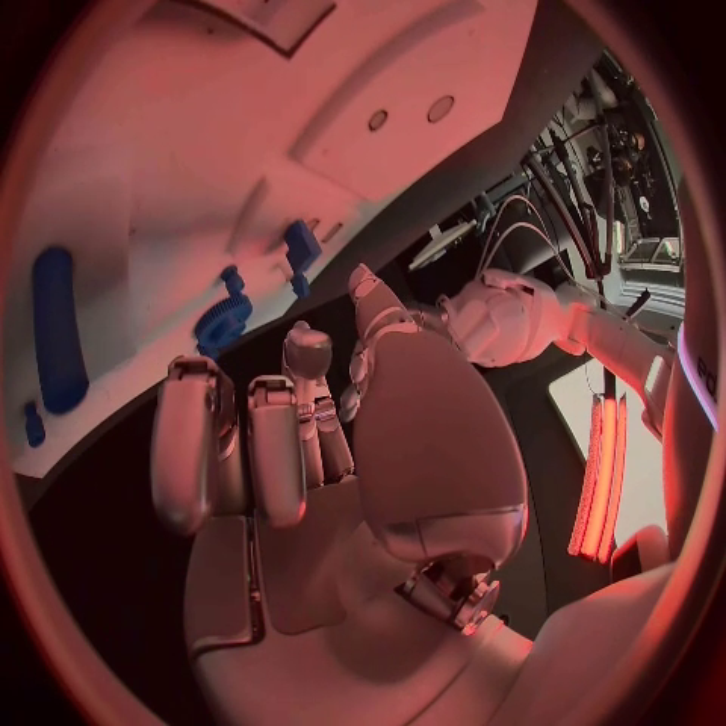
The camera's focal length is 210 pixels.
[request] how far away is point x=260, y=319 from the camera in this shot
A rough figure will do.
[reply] It's about 29 cm away.
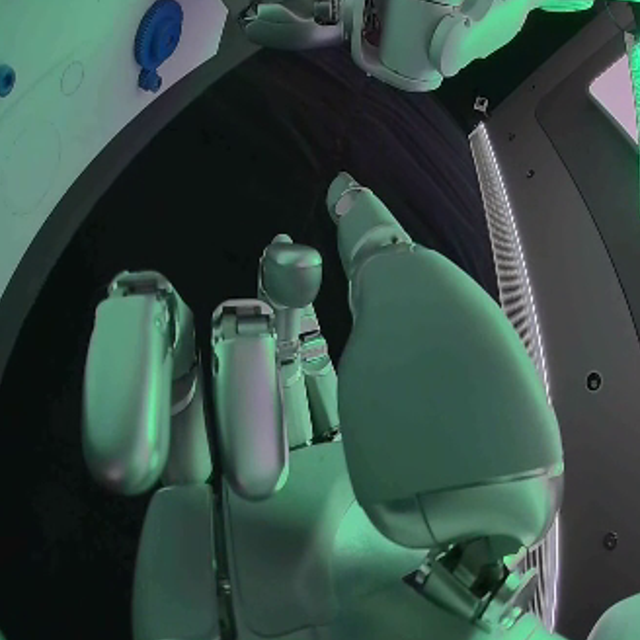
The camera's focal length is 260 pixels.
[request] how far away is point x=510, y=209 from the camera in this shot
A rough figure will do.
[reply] It's about 164 cm away.
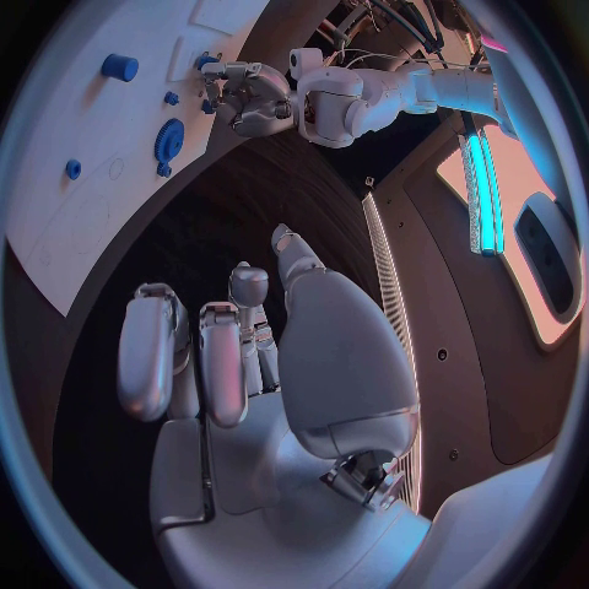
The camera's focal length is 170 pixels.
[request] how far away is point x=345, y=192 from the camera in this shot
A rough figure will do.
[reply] It's about 229 cm away.
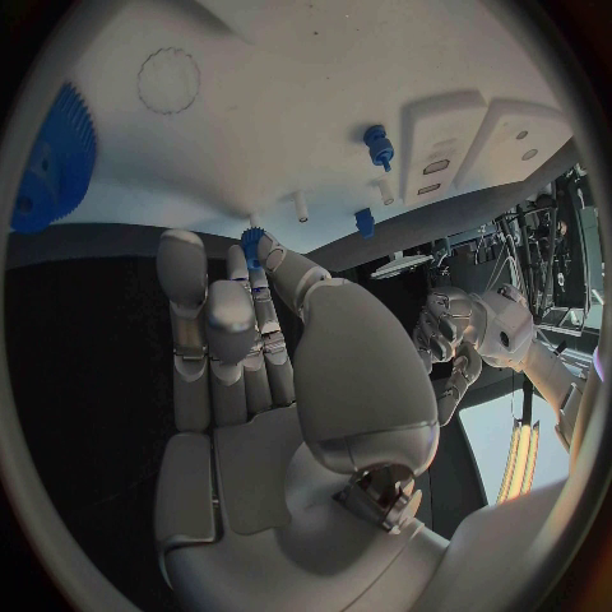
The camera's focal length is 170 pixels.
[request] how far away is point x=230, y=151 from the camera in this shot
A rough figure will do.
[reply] It's about 7 cm away.
